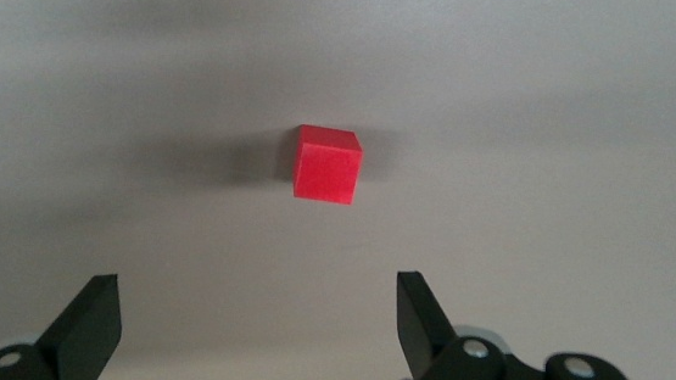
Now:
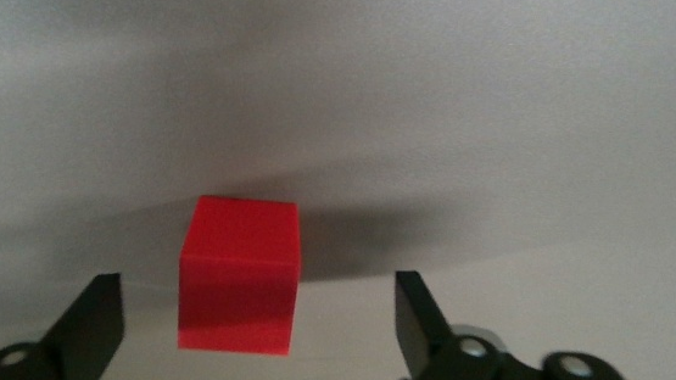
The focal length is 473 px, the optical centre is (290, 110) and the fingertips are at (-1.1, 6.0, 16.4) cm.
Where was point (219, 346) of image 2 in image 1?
[316, 194]
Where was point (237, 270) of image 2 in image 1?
[330, 152]
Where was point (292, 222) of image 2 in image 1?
[355, 139]
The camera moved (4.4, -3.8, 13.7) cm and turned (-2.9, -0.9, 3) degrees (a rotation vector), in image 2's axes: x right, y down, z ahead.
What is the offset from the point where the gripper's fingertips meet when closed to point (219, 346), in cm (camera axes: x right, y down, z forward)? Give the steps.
Same point in image 1: (316, 194)
Lens distortion: small
Corrected for the turn = (316, 194) rotated by (2.9, 0.9, -3) degrees = (327, 168)
Shift in y = 168 - 346 = -178 px
Pixels from centre = 168 - 110 = 58 px
Depth = (focal length × move down - pixels from centre × move ahead) / shift = (473 × (-3.8) - 58 × 13.7) / (-178) = (-1797.4 - 794.6) / (-178) = -2592 / (-178) = 14.6 cm
Right of the camera = (x - centre x) × depth / focal length = (219 - 290) × 14.6 / 473 = -2.2 cm
Down from the camera = (y - centre y) × depth / focal length = (346 - 110) × 14.6 / 473 = 7.3 cm
Offset = (right, down, depth) - fingertips = (-2.2, 7.3, 14.6) - (-1.1, 6.0, 16.4) = (-1.1, 1.3, -1.8) cm
Would closing now pinch that exact spot? maybe
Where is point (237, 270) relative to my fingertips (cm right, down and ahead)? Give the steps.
Same point in image 1: (330, 152)
Lens distortion: small
Corrected for the turn = (330, 152) rotated by (2.9, 0.9, -3) degrees = (339, 126)
Shift in y = 126 - 270 = -144 px
Pixels from centre = 126 - 110 = 16 px
Depth = (focal length × move down - pixels from centre × move ahead) / shift = (473 × (-3.8) - 16 × 13.7) / (-144) = (-1797.4 - 219.2) / (-144) = -2016.6 / (-144) = 14.0 cm
Right of the camera = (x - centre x) × depth / focal length = (237 - 290) × 14.0 / 473 = -1.6 cm
Down from the camera = (y - centre y) × depth / focal length = (270 - 110) × 14.0 / 473 = 4.7 cm
Offset = (right, down, depth) - fingertips = (-1.6, 4.7, 14.0) - (-1.1, 6.0, 16.4) = (-0.5, -1.3, -2.4) cm
Would closing now pinch that exact spot? maybe
